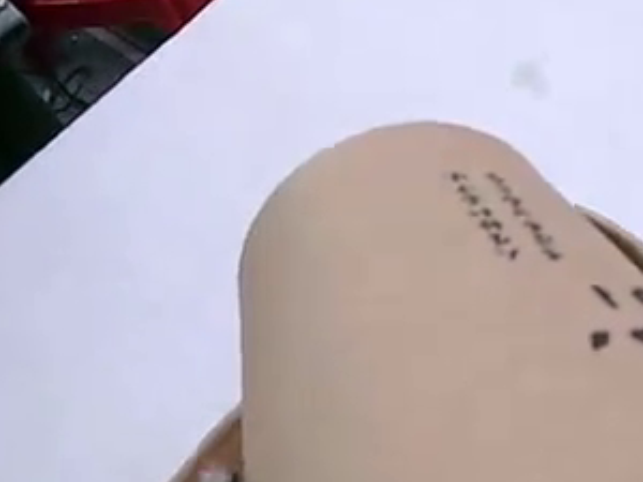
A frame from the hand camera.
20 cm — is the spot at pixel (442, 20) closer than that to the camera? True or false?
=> False
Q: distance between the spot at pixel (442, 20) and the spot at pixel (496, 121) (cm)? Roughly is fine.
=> The spot at pixel (442, 20) and the spot at pixel (496, 121) are 7 cm apart.
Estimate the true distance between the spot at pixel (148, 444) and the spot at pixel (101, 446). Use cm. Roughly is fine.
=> distance from the spot at pixel (148, 444) to the spot at pixel (101, 446) is roughly 2 cm
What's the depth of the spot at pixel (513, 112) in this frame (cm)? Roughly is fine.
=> The spot at pixel (513, 112) appears at a camera distance of 42 cm.
